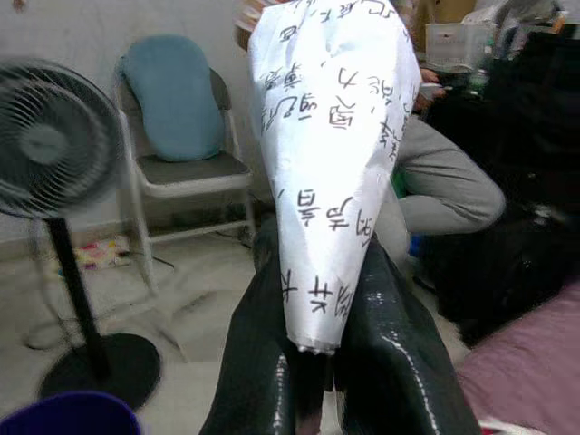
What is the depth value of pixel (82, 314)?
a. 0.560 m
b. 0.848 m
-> b
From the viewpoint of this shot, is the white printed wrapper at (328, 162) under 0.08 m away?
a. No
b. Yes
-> b
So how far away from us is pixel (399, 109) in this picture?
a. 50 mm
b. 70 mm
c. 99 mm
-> b
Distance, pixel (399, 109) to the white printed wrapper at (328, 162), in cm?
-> 2.0 cm
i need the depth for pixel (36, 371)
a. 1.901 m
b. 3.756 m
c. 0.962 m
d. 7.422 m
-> c
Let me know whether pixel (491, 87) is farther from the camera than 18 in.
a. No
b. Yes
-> b
